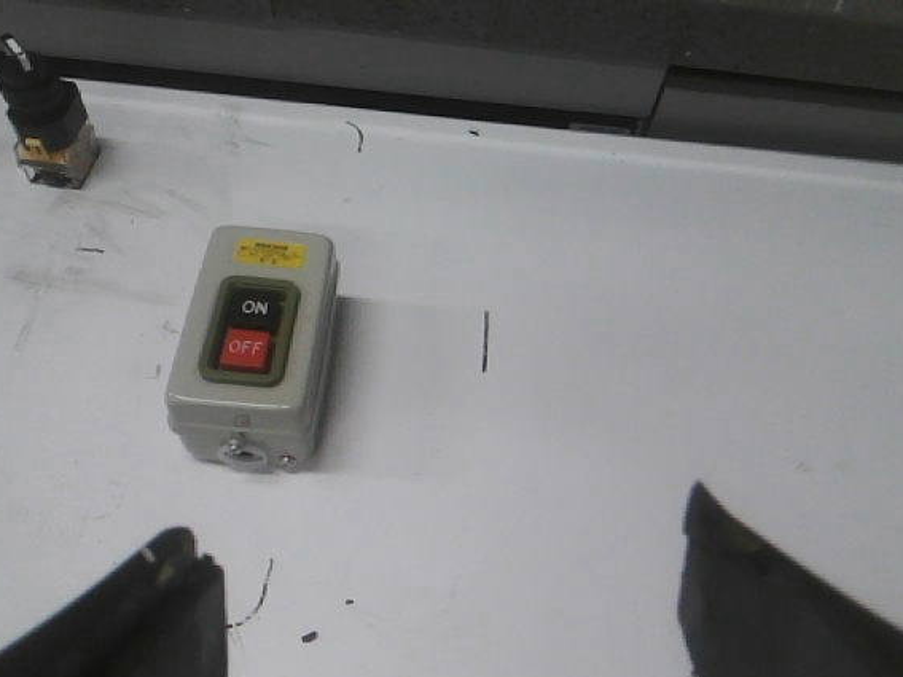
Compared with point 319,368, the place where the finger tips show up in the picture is lower.
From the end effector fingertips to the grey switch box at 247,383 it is 206 mm.
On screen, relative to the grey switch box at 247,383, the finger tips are lower.
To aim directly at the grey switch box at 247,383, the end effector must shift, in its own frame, down.
